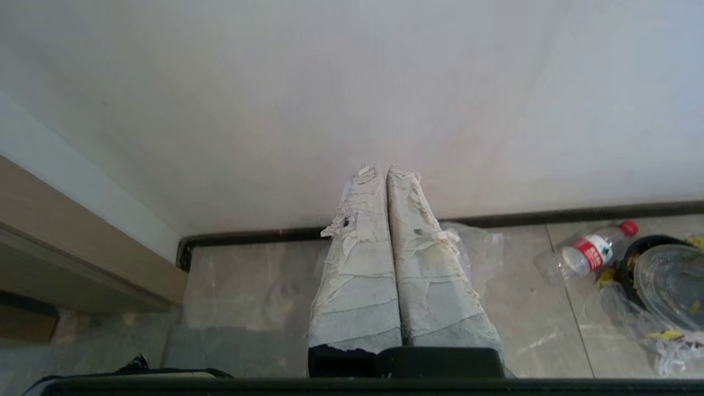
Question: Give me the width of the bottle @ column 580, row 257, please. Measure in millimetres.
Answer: Best guess: 65 mm.

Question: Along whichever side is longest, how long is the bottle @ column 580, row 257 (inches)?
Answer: About 8.3 in.

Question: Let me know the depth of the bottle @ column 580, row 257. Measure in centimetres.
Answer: That's 69.7 cm.

